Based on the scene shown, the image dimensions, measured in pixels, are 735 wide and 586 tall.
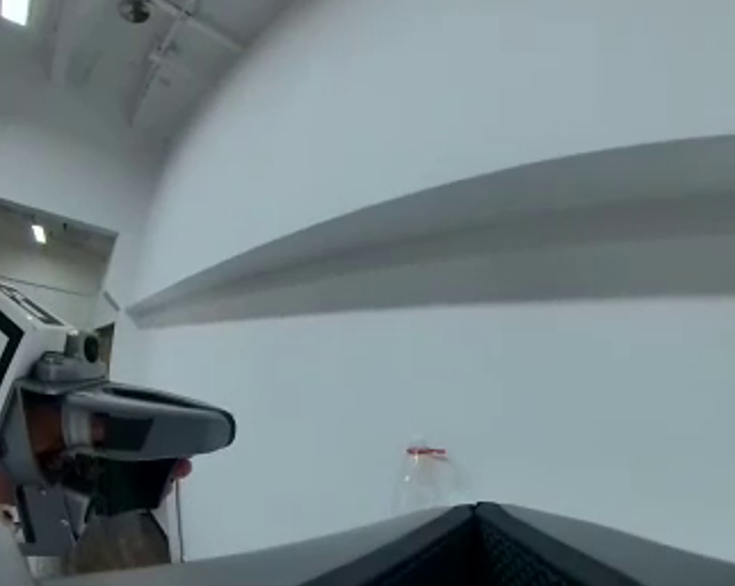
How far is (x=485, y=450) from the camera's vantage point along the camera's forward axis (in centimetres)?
52.7

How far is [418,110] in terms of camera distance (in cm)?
61.6

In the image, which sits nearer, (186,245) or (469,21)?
(469,21)

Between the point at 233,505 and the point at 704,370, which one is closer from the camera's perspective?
the point at 704,370

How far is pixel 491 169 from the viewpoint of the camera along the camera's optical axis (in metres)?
0.457

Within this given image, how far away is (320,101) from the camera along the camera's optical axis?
3.012ft

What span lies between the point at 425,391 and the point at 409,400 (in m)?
0.044

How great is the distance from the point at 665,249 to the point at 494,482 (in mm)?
476

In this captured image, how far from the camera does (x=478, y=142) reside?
491 mm

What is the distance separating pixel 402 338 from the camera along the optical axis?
0.717 metres

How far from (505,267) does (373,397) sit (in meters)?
0.399

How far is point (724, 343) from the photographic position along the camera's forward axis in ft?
0.960

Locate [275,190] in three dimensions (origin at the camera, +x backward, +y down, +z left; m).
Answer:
(-0.953, -0.271, 0.250)

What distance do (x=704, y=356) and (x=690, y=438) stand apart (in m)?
0.119

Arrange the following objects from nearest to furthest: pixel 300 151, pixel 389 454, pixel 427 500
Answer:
pixel 427 500
pixel 389 454
pixel 300 151

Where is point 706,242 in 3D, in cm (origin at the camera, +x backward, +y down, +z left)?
(-33.7, -9.2, -46.8)

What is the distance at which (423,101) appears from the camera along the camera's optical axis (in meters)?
0.615

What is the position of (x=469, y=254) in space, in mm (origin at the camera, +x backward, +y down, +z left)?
(-642, -77, -189)

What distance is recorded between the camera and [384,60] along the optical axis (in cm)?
76.0

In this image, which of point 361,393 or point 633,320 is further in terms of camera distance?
point 361,393

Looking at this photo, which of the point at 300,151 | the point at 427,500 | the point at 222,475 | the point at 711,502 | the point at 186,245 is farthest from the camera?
the point at 186,245

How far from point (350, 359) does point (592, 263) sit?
0.569 metres

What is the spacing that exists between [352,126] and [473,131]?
340 millimetres
